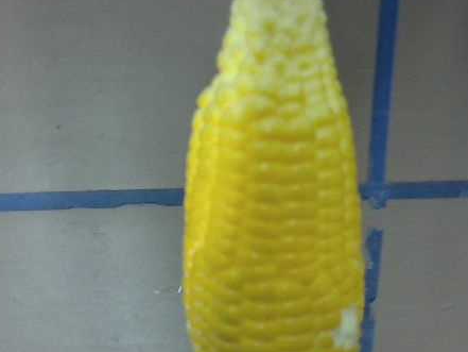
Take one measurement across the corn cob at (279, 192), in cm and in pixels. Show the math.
Physical size ≈ 4.0 cm
Opposite edges: (186, 192), (357, 192)
Size in the image = 357 − 186 = 171 px
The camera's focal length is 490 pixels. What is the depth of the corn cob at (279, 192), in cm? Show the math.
Depth = focal length × physical size ÷ size in the image = 490 × 4.0 ÷ 171 = 11.5 cm
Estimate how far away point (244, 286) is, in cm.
11.0
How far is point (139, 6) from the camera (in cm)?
26.4
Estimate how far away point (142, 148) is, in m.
0.282
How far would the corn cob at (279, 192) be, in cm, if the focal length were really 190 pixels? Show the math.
Depth = focal length × physical size ÷ size in the image = 190 × 4.0 ÷ 171 = 4.4 cm
